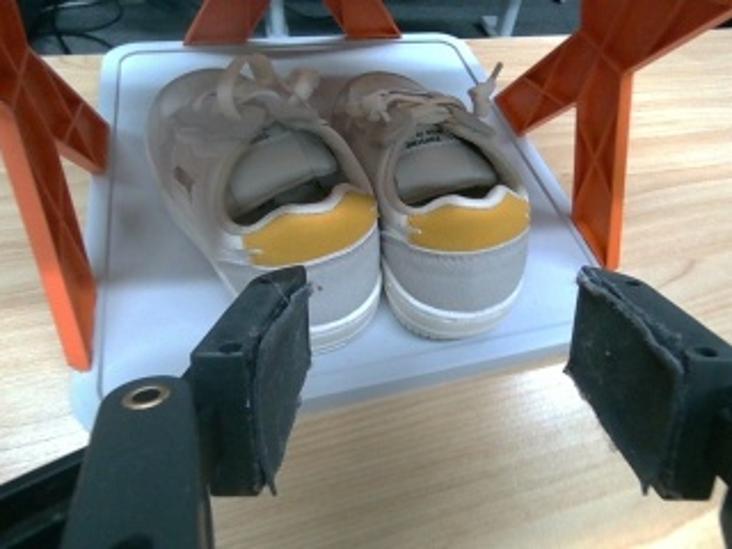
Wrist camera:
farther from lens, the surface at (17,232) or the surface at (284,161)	the surface at (17,232)
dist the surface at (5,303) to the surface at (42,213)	73 mm
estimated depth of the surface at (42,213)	173 mm
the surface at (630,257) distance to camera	262 mm
